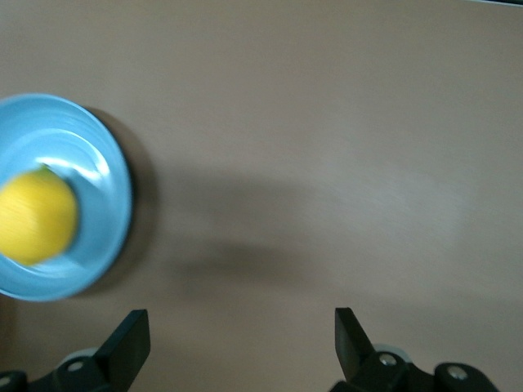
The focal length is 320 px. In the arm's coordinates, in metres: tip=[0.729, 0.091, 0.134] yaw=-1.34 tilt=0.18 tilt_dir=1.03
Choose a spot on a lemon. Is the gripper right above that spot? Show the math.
Lemon: pixel (33, 216)
Spot straight below the gripper: (270, 261)
Gap right in the image ≈ -0.192 m
Gap up in the image ≈ 0.047 m
Image right, in the arm's axes = (cos(yaw), sin(yaw)) = (cos(-1.34), sin(-1.34)) = (0.229, -0.973)
Image up, in the arm's axes = (-sin(yaw), cos(yaw)) = (0.973, 0.229)
Move = gap right × image right + gap up × image up = -0.192 × (0.229, -0.973) + 0.047 × (0.973, 0.229) = (0.002, 0.198) m
Goal = tip + move = (0.729, 0.091) + (0.002, 0.198) = (0.731, 0.289) m
Length of the move = √(0.002² + 0.198²) = 0.198 m
Lined up (within 0.02 m)? 0.198 ≥ 0.02, so no
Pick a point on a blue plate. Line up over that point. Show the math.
Blue plate: pixel (94, 184)
Spot straight below the gripper: (270, 261)
Gap right in the image ≈ -0.175 m
Gap up in the image ≈ 0.077 m
Image right, in the arm's axes = (cos(yaw), sin(yaw)) = (cos(-1.34), sin(-1.34)) = (0.229, -0.973)
Image up, in the arm's axes = (-sin(yaw), cos(yaw)) = (0.973, 0.229)
Move = gap right × image right + gap up × image up = -0.175 × (0.229, -0.973) + 0.077 × (0.973, 0.229) = (0.035, 0.188) m
Goal = tip + move = (0.729, 0.091) + (0.035, 0.188) = (0.764, 0.279) m
Length of the move = √(0.035² + 0.188²) = 0.191 m
Lined up before the move (within 0.02 m)? 0.191 ≥ 0.02, so no
